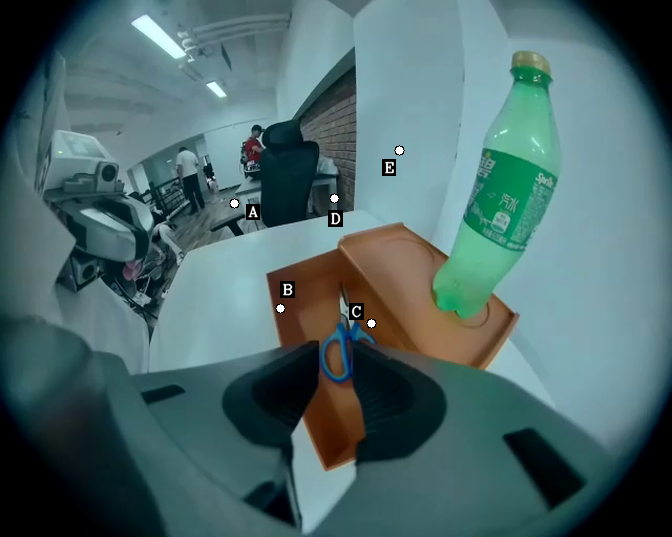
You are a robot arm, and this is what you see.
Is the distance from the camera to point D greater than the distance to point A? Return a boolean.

false

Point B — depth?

225 millimetres

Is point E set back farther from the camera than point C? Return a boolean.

true

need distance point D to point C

1281 millimetres

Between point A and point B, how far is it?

4034 millimetres

